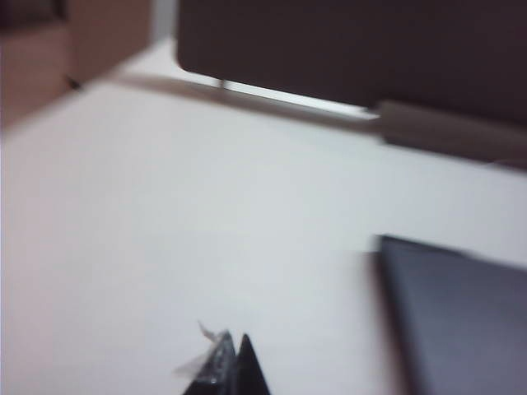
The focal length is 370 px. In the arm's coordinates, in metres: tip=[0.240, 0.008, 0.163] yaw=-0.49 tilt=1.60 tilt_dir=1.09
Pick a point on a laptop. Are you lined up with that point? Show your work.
Laptop: pixel (461, 313)
Going straight down, the gripper lands: below the picture
Error right in the picture ≈ 0.196 m
Error up in the picture ≈ 0.168 m
Picture right, in the arm's axes = (cos(yaw), sin(yaw)) = (cos(-0.49), sin(-0.49)) = (0.882, -0.471)
Picture up, in the arm's axes = (-sin(yaw), cos(yaw)) = (0.471, 0.882)
Move = error right * picture right + error up * picture up = 0.196 * (0.882, -0.471) + 0.168 * (0.471, 0.882) = (0.252, 0.056) m
Target = tip + move = (0.240, 0.008) + (0.252, 0.056) = (0.492, 0.064) m
Distance to move = sqrt(0.252^2 + 0.056^2) = 0.258 m
Lined up (within 0.02 m)? 0.258 >= 0.02, so no
